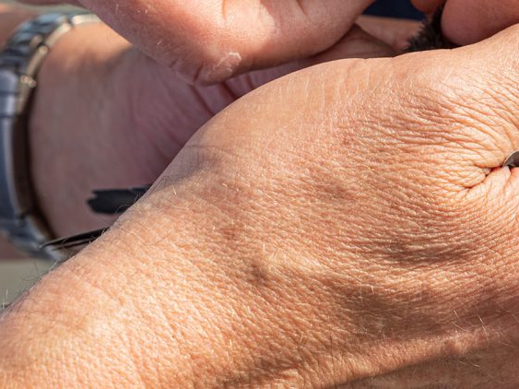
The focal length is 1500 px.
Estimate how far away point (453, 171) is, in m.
0.314
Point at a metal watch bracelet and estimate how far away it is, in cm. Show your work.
Position in the image: (12, 131)
Opposite edges: (7, 238), (24, 21)
Apparent span = √((24 − 7)² + (238 − 21)²) = 218 px
Physical span ≈ 6.0 cm
Depth = focal length × physical span ÷ apparent span = 1500 × 6.0 ÷ 218 = 41.3 cm
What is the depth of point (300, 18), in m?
0.347
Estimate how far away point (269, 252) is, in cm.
30.6
